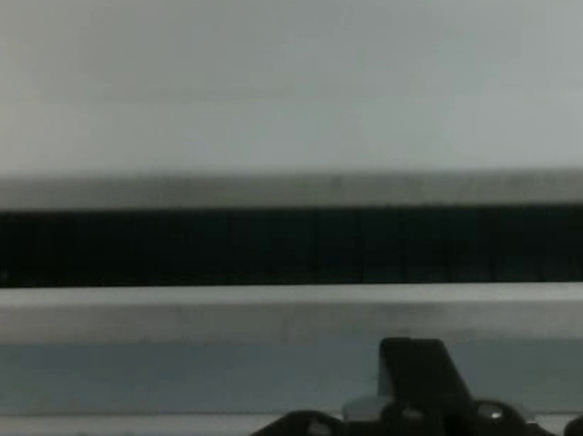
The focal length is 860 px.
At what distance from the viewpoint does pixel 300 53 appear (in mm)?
200

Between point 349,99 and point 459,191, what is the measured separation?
3.2 centimetres

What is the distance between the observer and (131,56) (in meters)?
0.201

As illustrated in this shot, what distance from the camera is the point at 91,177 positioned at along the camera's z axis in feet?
0.624

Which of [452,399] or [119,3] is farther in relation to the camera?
[119,3]

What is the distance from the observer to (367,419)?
0.139m

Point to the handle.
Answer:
[243, 315]

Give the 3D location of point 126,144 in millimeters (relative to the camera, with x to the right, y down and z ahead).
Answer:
(-37, -16, 191)

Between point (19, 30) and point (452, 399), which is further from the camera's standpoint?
point (19, 30)

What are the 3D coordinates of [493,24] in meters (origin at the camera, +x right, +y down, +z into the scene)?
(0.047, -0.045, 0.202)

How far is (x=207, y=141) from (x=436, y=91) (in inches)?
2.07

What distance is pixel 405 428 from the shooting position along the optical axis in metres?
0.128

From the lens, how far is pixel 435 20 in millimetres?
203

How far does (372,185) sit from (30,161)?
0.249 ft

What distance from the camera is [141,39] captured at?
7.99 inches

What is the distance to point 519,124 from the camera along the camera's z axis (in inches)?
7.52

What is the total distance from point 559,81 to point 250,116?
6.9cm
